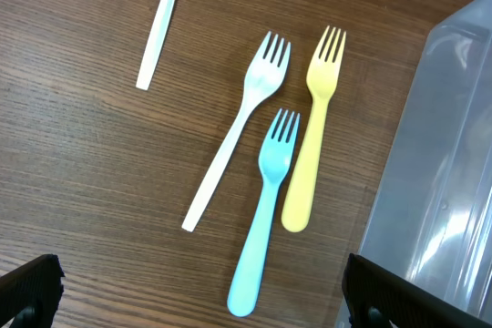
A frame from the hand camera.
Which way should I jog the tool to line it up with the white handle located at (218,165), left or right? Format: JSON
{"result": "right"}
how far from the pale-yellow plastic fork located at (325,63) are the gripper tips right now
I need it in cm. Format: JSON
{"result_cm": 20.4}
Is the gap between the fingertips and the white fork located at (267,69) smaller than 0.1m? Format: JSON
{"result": false}
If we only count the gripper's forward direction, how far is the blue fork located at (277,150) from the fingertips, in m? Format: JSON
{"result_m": 0.139}
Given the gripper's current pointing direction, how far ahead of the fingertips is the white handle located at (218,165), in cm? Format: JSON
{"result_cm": 13.2}
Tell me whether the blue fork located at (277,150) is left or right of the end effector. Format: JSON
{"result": "right"}
